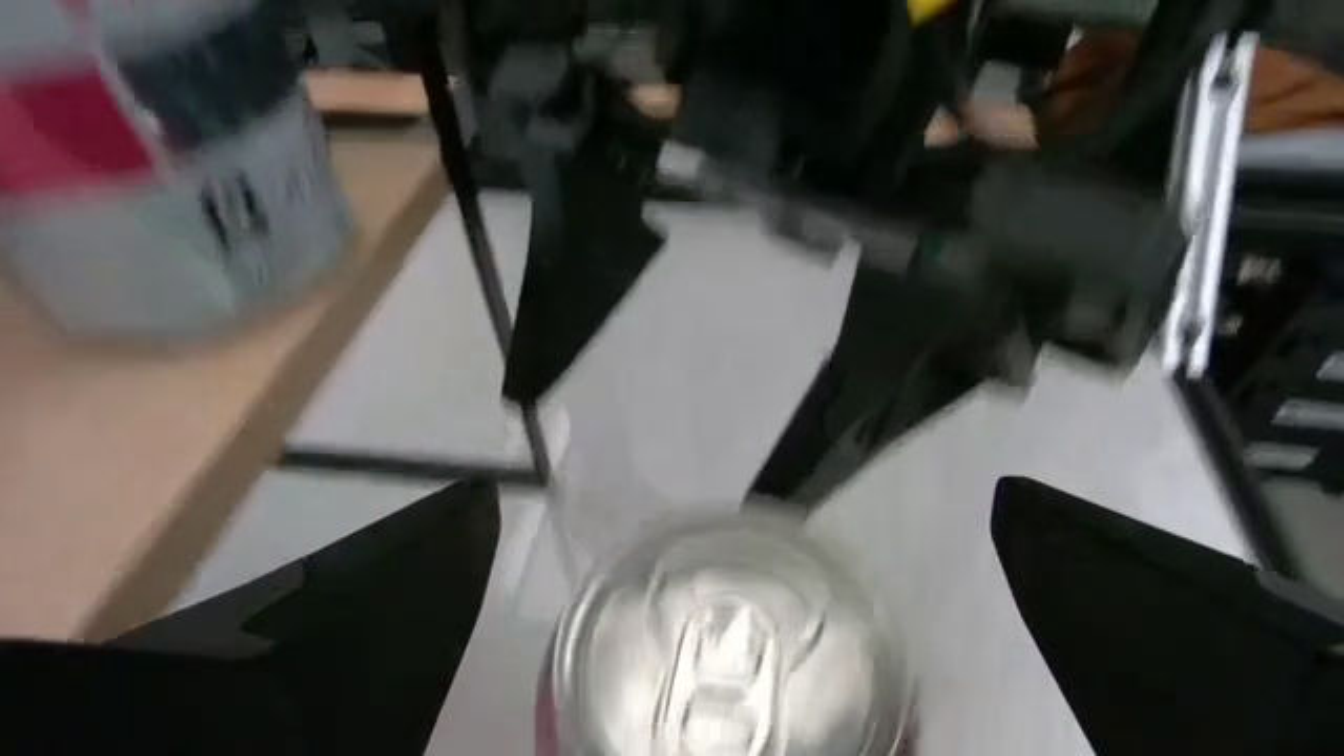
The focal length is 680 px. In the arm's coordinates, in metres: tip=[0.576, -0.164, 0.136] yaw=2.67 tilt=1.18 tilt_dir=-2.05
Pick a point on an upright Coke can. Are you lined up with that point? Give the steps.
Upright Coke can: at (723, 645)
Going straight down, the gripper lands at: (730, 604)
Gap right in the picture: about -0.002 m
Gap up in the picture: about -0.007 m
Picture right, in the arm's axes = (cos(yaw), sin(yaw)) = (cos(2.67), sin(2.67)) = (-0.891, 0.454)
Picture up, in the arm's axes = (-sin(yaw), cos(yaw)) = (-0.454, -0.891)
Move = gap right * picture right + gap up * picture up = -0.002 * (-0.891, 0.454) + (-0.007) * (-0.454, -0.891) = (0.005, 0.005) m
Goal = tip + move = (0.576, -0.164) + (0.005, 0.005) = (0.581, -0.159) m
Distance to move = sqrt(0.005^2 + 0.005^2) = 0.007 m
Lined up (within 0.02 m)? 0.007 < 0.02, so yes
